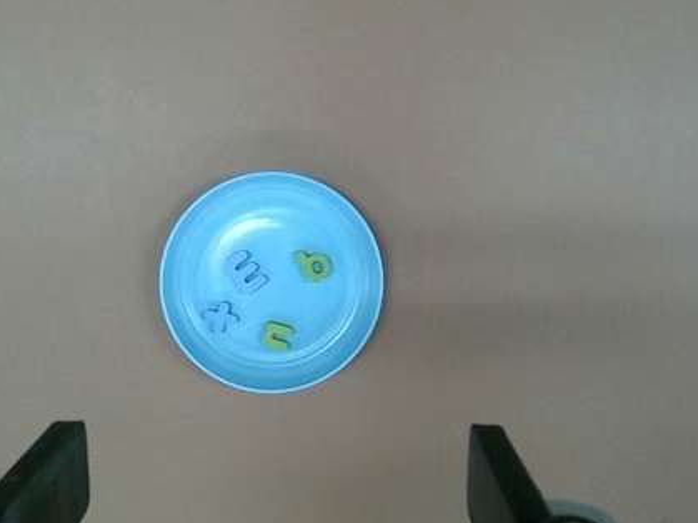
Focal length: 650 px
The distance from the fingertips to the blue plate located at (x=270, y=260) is 434 millimeters.
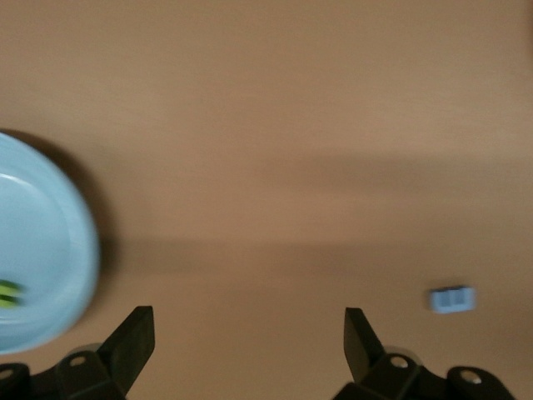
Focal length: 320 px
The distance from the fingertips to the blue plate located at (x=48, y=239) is 225 millimeters.
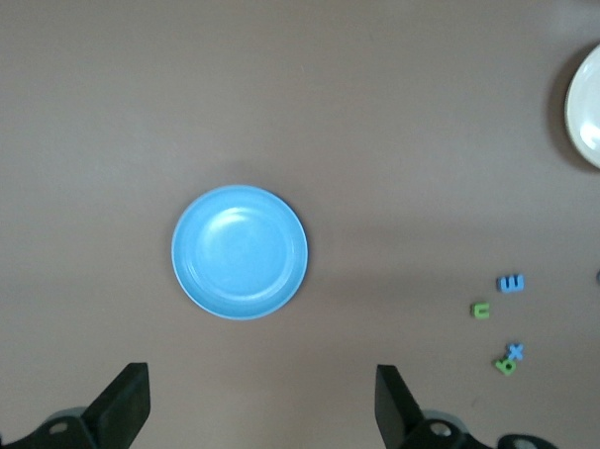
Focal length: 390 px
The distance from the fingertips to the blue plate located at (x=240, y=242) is 428 millimeters.
